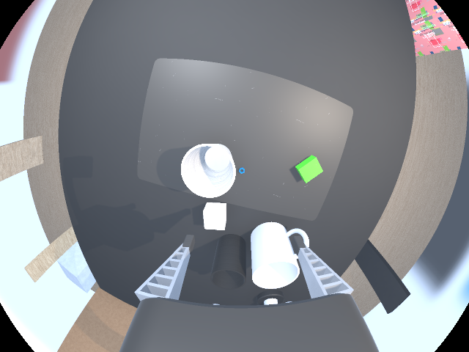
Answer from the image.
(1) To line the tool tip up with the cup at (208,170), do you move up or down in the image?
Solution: up
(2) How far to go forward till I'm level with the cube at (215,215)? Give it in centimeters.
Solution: approx. 14.6cm
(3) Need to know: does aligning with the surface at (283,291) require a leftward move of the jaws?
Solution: nope
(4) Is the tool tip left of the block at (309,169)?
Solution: yep
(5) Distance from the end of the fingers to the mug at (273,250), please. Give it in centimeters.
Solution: approx. 14.9cm
